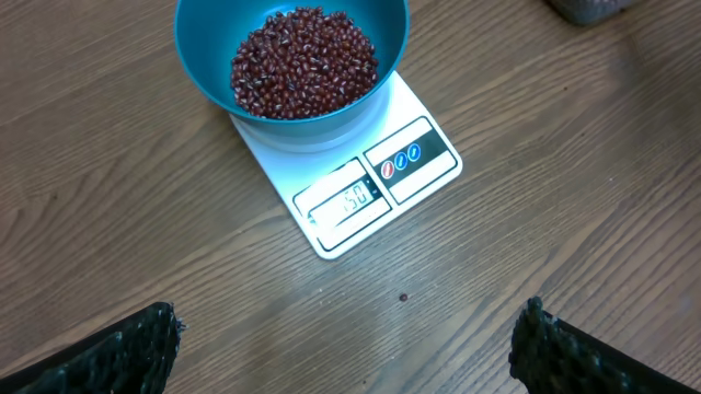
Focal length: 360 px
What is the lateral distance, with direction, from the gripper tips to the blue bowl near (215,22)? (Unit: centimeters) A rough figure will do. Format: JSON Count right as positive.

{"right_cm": -11}

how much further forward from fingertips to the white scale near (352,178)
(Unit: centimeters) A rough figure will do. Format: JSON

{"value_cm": 21}

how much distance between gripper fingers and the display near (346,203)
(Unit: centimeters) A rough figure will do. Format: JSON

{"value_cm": 21}

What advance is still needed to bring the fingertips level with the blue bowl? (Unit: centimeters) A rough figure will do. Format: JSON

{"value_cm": 24}

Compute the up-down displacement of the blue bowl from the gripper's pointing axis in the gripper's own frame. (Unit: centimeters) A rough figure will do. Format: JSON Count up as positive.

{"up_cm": 7}

